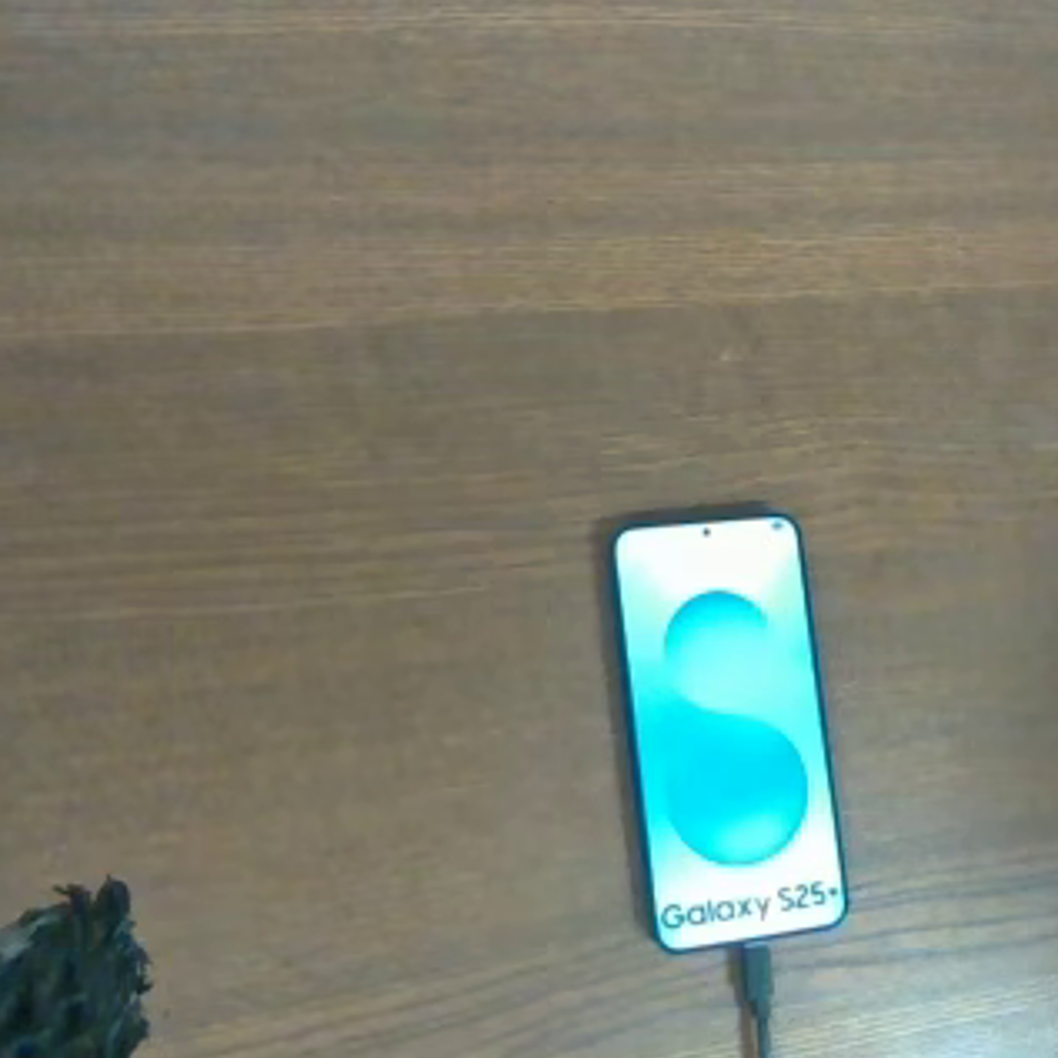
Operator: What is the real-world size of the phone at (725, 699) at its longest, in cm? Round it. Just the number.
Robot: 16
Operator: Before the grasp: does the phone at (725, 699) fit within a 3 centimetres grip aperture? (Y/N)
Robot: N
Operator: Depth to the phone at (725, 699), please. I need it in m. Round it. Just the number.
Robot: 0.41
